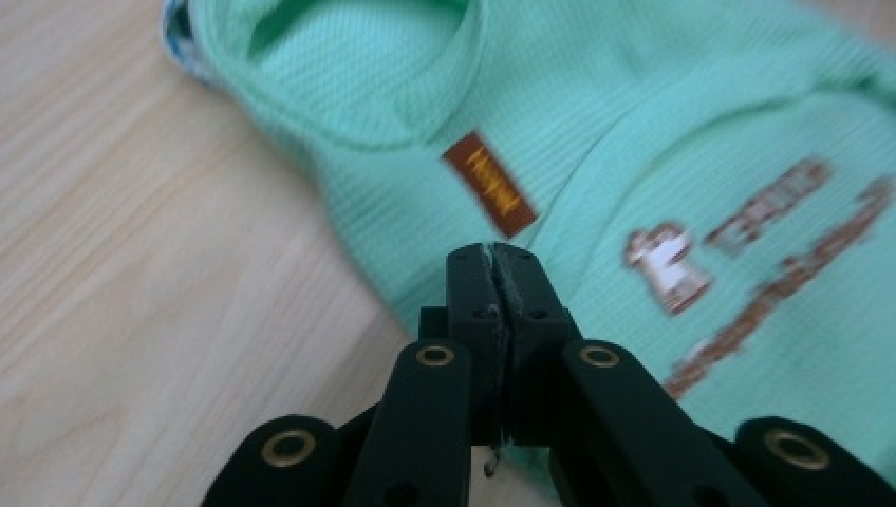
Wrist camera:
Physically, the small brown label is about 0.03 m in length.
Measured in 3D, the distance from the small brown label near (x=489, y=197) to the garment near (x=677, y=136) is 0.05 m.
